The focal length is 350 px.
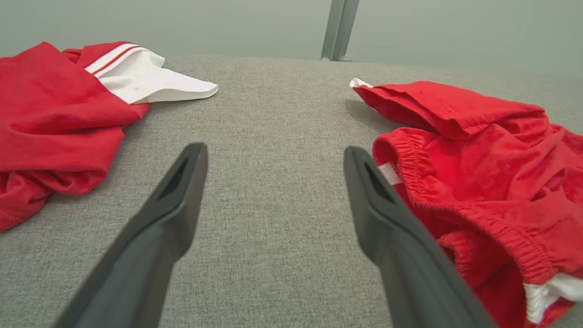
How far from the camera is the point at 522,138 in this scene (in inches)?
11.73

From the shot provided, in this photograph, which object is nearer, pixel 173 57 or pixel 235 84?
pixel 235 84

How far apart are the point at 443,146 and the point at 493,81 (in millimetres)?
287

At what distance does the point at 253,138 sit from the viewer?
0.997ft

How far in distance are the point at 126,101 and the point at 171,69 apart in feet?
0.395

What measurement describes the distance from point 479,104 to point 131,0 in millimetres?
658

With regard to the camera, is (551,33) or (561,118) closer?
(561,118)

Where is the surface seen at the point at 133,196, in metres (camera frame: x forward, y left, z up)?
(0.236, 0.112, -0.023)

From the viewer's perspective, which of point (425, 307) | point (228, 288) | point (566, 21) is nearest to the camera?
point (425, 307)

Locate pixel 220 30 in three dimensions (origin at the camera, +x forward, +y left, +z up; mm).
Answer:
(721, 155, 294)

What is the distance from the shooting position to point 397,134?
274 mm

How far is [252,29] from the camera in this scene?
735mm

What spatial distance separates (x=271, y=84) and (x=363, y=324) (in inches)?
10.64

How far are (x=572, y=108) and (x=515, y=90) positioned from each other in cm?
7.5

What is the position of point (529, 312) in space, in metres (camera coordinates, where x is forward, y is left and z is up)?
(0.179, -0.118, -0.073)

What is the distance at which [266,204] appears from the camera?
9.92 inches

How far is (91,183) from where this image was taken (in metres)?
0.225

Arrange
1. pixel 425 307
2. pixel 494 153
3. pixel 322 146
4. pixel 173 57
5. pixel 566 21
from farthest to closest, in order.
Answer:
pixel 566 21 → pixel 173 57 → pixel 322 146 → pixel 494 153 → pixel 425 307

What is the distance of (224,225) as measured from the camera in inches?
9.20

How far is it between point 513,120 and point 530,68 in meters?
0.829

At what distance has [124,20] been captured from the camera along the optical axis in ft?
2.191

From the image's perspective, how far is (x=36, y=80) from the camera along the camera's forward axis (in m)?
0.254

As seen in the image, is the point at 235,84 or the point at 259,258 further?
the point at 235,84
